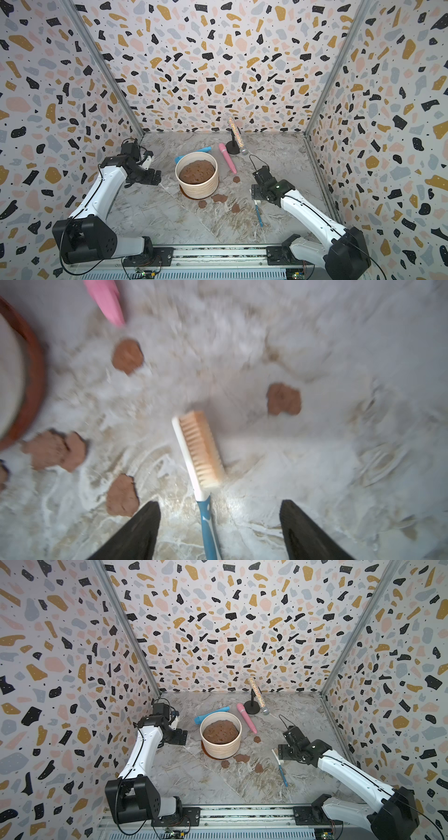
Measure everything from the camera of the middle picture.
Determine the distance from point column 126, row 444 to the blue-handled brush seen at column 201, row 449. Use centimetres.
10.7 centimetres

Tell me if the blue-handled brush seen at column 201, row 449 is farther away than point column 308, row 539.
yes

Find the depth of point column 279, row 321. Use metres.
0.201 metres

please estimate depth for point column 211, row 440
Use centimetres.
17.8 centimetres

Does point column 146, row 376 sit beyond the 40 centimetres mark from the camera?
no

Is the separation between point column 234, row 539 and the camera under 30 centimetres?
yes

